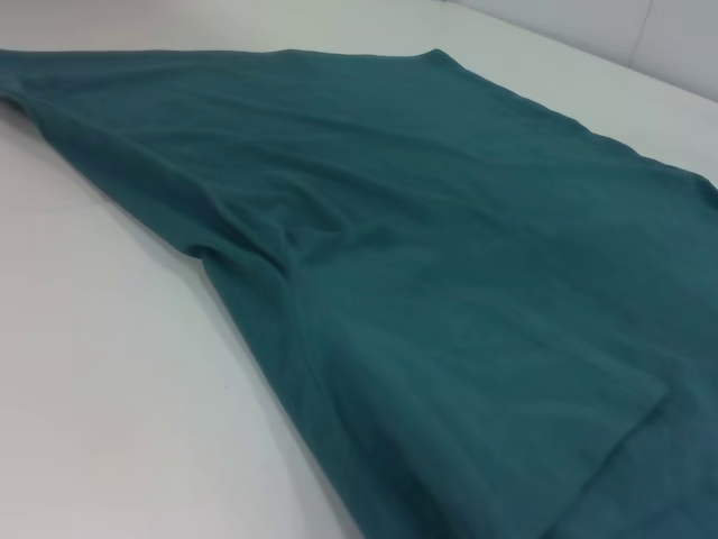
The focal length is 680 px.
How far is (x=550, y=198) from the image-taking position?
52.1 centimetres

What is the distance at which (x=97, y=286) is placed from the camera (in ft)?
1.141

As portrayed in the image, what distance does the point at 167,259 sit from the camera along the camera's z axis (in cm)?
37.9

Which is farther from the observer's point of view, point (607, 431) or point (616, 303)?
point (616, 303)

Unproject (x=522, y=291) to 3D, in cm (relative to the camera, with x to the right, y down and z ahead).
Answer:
(9.9, 1.0, 39.5)

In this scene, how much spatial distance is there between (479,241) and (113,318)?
230mm

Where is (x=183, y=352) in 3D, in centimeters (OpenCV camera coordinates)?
(-7.7, 3.6, 31.5)

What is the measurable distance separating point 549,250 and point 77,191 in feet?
0.989

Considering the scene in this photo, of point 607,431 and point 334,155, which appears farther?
point 334,155

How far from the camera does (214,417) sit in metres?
0.283

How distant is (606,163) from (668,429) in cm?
34.7

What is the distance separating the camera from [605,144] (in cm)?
64.8

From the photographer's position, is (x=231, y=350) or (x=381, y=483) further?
(x=231, y=350)

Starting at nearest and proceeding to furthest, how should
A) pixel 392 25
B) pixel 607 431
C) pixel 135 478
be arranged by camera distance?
pixel 135 478 < pixel 607 431 < pixel 392 25

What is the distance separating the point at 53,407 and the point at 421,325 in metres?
0.174

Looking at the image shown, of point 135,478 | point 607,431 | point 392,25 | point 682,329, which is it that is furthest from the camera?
point 392,25

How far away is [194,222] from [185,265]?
1.56 inches

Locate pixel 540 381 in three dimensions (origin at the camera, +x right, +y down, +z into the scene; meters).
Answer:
(0.089, 0.051, 0.324)

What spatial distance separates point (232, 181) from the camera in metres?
0.468

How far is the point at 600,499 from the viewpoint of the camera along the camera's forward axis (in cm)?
26.7

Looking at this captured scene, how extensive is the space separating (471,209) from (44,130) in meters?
0.307

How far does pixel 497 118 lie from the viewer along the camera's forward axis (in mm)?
678

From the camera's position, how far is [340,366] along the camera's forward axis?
30.9 centimetres
